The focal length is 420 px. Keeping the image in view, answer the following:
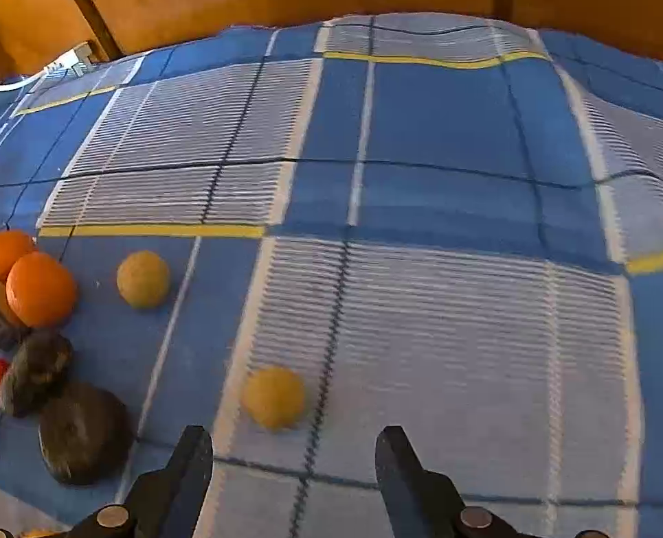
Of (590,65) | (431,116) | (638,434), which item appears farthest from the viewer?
(590,65)

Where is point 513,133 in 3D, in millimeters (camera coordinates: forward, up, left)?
(224, 82, -107)

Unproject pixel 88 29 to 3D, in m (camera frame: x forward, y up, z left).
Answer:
(0.347, 0.270, 0.248)

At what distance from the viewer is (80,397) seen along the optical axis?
150mm

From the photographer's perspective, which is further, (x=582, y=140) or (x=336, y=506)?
(x=582, y=140)

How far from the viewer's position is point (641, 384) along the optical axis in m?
0.145

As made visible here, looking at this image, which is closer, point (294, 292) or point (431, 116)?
point (294, 292)

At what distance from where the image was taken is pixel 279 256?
199 mm

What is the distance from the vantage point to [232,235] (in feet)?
0.686

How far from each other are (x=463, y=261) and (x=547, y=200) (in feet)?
0.207

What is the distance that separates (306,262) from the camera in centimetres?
19.5

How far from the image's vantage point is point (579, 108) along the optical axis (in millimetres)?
205

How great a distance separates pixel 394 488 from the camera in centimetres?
8.4

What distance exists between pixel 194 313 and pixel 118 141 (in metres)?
0.170

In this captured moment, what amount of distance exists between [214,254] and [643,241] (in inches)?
8.48

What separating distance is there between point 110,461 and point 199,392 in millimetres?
49

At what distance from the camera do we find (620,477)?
126mm
